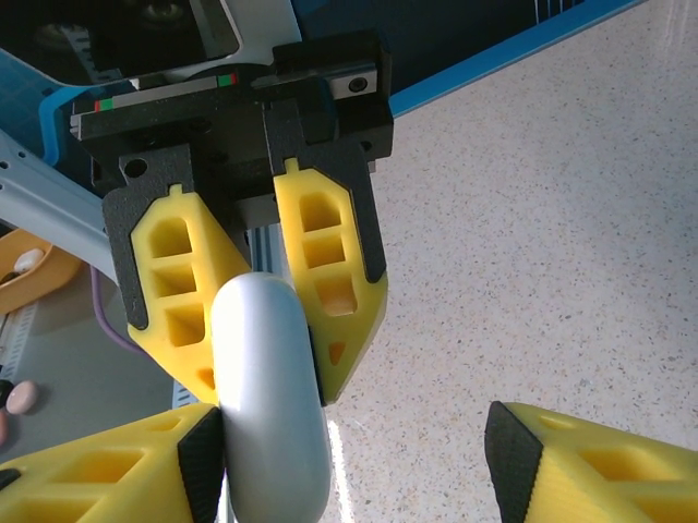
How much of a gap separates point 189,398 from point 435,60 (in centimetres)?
61.9

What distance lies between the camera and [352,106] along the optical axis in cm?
14.0

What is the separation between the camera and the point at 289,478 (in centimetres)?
8.6

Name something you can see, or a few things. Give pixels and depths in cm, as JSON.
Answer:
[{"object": "case", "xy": [267, 403], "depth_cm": 8.9}]

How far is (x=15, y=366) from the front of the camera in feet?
2.340

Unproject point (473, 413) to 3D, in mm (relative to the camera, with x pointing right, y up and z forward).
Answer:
(115, -137, 396)

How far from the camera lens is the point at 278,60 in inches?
4.95

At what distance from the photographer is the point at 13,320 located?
790 millimetres

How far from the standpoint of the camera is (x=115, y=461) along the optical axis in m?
0.070

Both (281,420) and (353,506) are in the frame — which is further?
(353,506)

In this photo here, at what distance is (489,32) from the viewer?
661 mm

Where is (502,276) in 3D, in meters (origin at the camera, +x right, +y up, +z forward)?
(0.162, -0.011, 0.455)

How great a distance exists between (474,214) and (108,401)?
55.1 cm

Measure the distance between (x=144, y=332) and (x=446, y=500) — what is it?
34.5 centimetres

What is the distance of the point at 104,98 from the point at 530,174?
1.596ft

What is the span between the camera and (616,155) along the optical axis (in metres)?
0.477

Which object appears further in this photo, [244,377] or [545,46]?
[545,46]

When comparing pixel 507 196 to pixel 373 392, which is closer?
pixel 373 392
